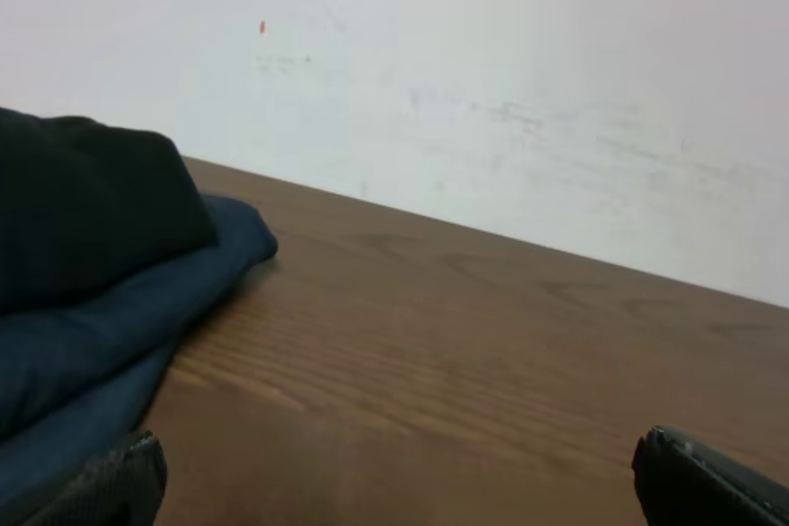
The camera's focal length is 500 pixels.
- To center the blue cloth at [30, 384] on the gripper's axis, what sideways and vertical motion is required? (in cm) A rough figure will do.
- Aligning the claw with the blue cloth at [30, 384] in gripper coordinates takes 17 centimetres to the left and 7 centimetres down.
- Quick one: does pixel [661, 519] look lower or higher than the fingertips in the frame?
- Pixel [661, 519] is lower in the frame.
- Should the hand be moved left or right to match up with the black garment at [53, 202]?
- From the hand's current position, the black garment at [53, 202] is to the left.
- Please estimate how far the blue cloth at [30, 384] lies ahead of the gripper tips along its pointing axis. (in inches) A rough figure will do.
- Moving straight along its axis, the tool tip reaches the level of the blue cloth at [30, 384] after 4 inches.
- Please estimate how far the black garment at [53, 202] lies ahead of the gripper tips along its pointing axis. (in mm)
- Only counting the approach direction, the black garment at [53, 202] is forward of the fingertip plane by 185 millimetres.
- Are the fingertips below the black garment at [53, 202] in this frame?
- Yes.
